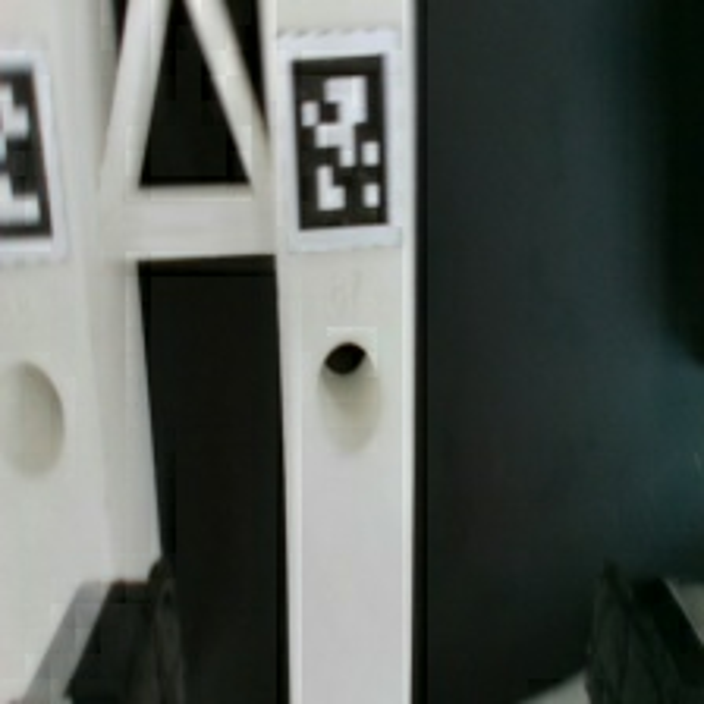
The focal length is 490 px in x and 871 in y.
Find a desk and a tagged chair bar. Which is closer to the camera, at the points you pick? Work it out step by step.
Desk: pixel (535, 315), depth ≈ 14.6 cm
Tagged chair bar: pixel (341, 473), depth ≈ 11.9 cm
Compare the depths: 11.9 < 14.6
Closer to the camera: tagged chair bar
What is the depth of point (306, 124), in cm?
10.5
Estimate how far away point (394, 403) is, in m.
0.12
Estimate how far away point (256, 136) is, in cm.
11.1
